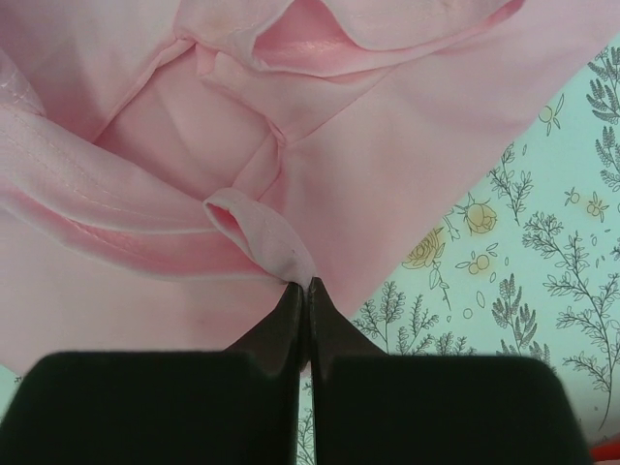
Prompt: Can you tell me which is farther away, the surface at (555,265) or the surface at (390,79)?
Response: the surface at (555,265)

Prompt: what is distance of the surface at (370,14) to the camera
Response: 17.4 centimeters

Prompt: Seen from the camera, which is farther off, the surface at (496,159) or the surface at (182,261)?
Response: the surface at (496,159)

